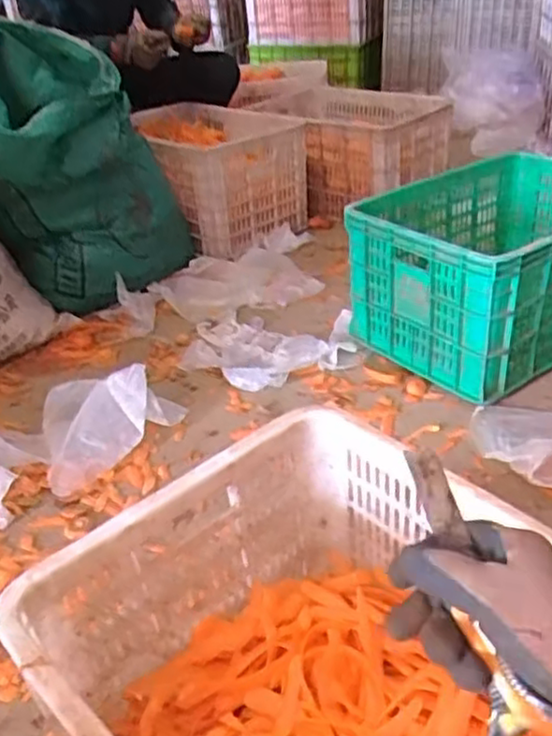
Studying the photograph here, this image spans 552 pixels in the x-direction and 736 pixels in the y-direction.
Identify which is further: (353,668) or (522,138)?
(522,138)

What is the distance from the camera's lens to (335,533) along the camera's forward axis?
2.564 ft

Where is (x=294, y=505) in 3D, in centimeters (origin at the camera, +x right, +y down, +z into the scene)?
(2.0, 14.6, 74.1)

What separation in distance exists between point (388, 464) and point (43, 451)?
2.110 ft

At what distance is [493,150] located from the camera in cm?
250.7

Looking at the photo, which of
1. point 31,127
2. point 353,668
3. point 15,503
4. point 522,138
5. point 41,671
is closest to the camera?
point 41,671

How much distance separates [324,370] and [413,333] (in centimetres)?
17.2

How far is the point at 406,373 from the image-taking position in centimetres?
121.6

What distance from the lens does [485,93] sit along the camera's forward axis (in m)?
2.624

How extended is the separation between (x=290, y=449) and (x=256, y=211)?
115.4 cm

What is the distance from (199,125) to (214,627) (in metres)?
1.562

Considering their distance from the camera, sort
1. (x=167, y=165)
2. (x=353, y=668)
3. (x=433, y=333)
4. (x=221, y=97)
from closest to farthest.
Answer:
(x=353, y=668)
(x=433, y=333)
(x=167, y=165)
(x=221, y=97)

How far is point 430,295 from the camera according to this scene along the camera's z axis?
111.3 centimetres

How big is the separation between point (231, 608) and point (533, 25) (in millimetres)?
2532

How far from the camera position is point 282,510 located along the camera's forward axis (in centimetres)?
73.3

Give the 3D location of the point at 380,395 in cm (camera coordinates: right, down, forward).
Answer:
(17.6, 4.6, 117.7)

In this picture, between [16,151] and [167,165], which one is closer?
[16,151]

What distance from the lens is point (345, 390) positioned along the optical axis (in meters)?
1.193

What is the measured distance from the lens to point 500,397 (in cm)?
111.3

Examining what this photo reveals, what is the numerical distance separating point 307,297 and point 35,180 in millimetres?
587

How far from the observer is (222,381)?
4.091 ft

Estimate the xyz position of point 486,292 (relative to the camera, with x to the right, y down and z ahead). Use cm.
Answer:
(31.4, -11.3, 103.6)
